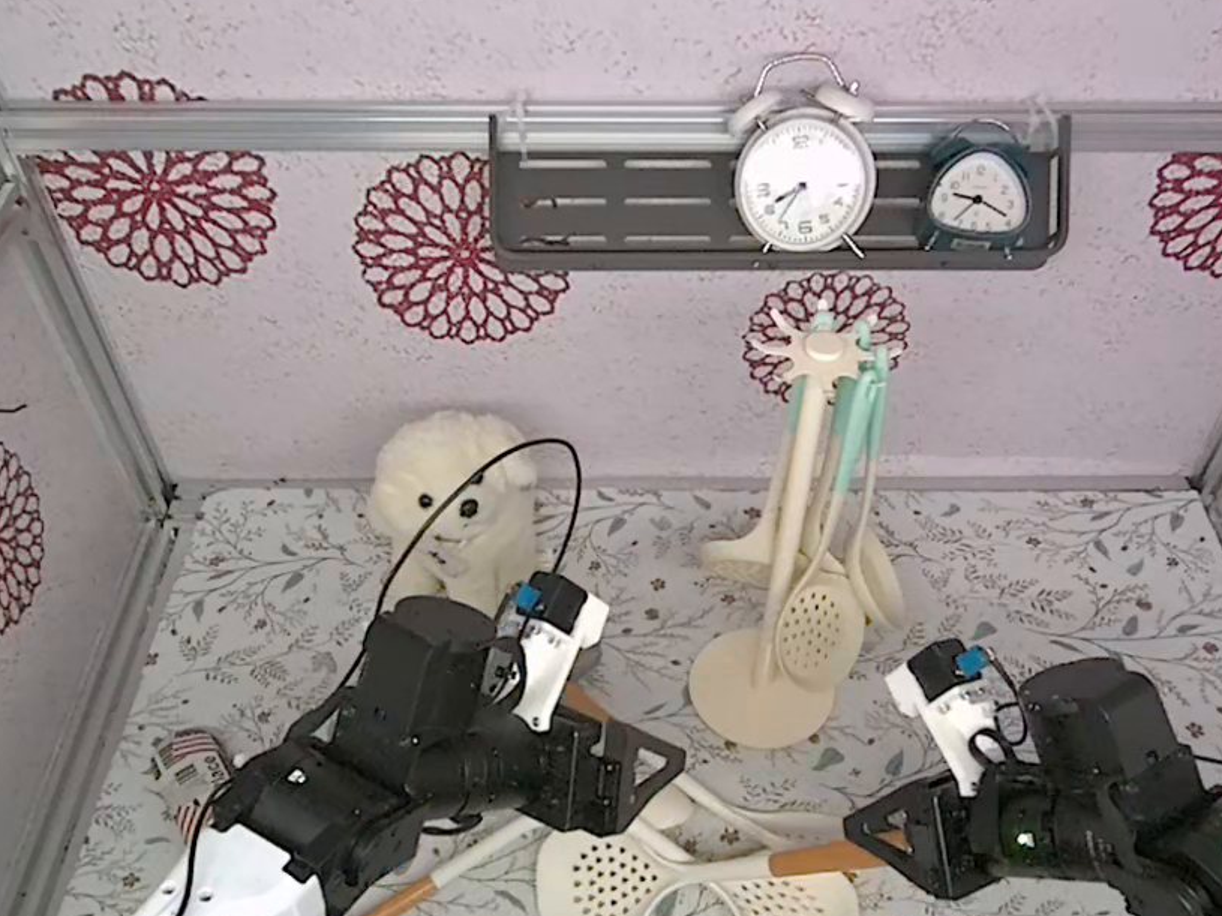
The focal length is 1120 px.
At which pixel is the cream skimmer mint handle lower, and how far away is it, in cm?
(880, 579), 101.5 cm
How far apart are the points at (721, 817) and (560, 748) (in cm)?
33.9
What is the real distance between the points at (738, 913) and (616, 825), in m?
0.28
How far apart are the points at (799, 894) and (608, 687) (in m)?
0.27
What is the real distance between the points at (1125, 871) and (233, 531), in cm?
96.1
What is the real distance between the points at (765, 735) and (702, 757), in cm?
6.4
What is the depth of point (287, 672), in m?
1.08
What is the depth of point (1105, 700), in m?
0.56
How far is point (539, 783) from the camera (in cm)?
66.1
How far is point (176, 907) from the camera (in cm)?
48.9
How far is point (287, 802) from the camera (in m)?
0.54
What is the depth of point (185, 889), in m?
0.50
